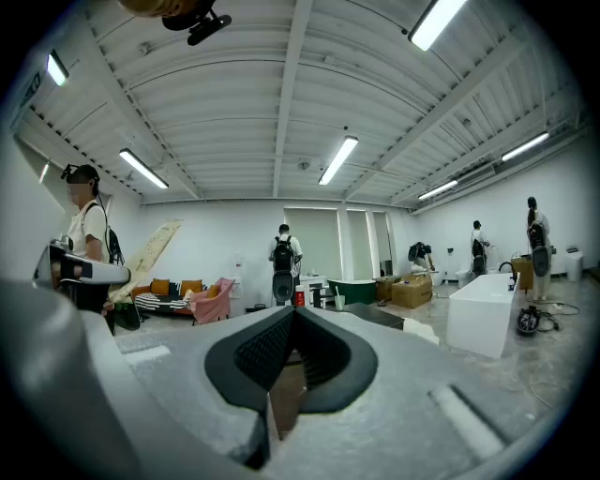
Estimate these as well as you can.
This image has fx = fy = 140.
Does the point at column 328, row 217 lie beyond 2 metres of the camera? yes
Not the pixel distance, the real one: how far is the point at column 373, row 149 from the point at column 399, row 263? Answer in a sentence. I get 3.66 metres.
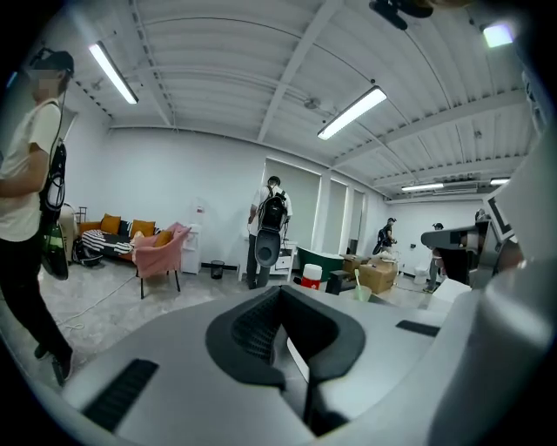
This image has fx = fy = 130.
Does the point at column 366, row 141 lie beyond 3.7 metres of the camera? no
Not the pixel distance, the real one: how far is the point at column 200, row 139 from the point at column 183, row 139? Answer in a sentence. I get 0.38 metres.
